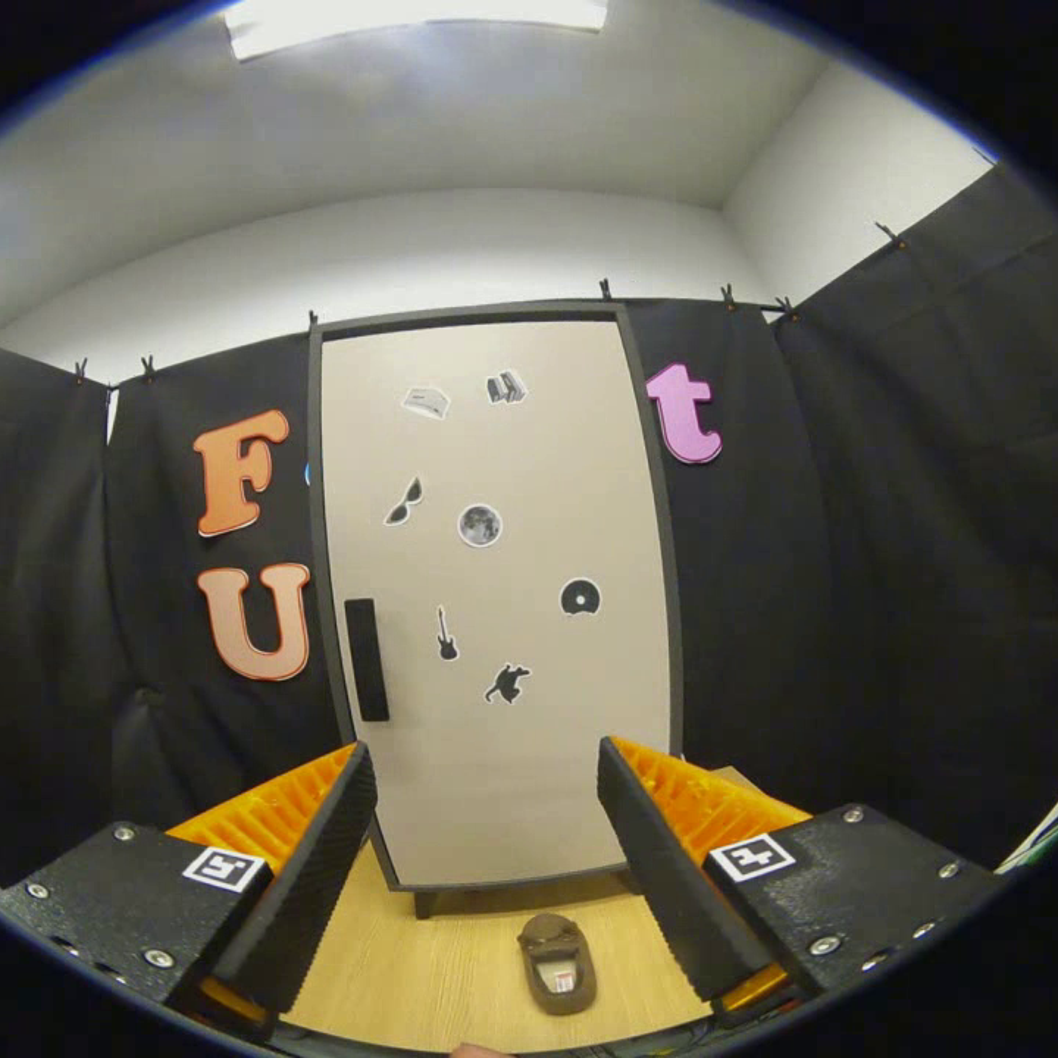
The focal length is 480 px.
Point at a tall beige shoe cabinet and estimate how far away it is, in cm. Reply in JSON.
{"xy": [501, 603], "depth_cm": 47.3}
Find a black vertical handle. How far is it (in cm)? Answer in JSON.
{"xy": [365, 659], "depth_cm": 44.6}
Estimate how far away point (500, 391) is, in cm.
48.4
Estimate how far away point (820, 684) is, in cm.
94.9
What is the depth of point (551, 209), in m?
1.387
